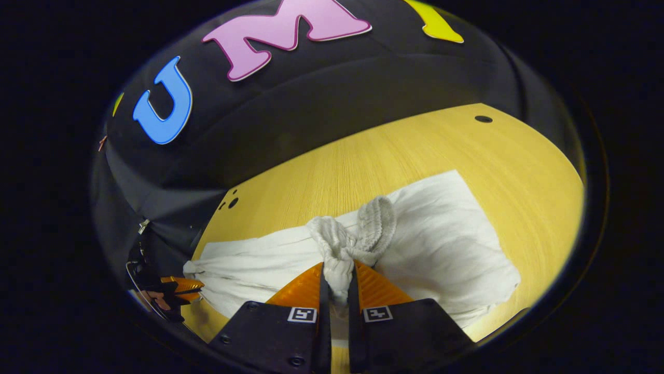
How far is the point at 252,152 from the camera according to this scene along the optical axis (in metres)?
0.480

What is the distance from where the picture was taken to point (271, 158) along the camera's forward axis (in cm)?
51.9

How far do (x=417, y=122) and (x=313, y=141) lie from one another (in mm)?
328

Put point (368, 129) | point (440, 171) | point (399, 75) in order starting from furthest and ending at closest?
1. point (368, 129)
2. point (399, 75)
3. point (440, 171)

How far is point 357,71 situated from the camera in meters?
0.321

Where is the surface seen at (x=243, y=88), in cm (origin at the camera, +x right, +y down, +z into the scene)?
(-22.9, -29.7, 29.9)

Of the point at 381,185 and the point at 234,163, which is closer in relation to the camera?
the point at 381,185

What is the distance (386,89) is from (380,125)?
0.469 ft

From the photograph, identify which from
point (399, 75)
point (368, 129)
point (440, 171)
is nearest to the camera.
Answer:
point (440, 171)

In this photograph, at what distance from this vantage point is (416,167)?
0.894 feet

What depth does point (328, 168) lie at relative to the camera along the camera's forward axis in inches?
15.52

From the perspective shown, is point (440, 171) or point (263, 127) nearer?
point (440, 171)

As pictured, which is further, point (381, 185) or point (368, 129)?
point (368, 129)

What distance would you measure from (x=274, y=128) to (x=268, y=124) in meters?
0.022

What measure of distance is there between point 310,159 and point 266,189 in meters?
0.163

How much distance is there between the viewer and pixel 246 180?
1.995 ft

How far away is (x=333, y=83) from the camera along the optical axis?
34.4 cm

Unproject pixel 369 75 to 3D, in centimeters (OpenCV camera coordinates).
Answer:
(9.8, -35.1, 33.2)

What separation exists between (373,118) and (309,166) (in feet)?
0.850

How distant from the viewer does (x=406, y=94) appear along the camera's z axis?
38.7 centimetres

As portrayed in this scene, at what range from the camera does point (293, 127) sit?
43.6 cm

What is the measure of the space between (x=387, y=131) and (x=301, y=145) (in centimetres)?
26.7

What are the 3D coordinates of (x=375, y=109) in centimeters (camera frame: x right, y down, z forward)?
(12.6, -27.5, 42.6)
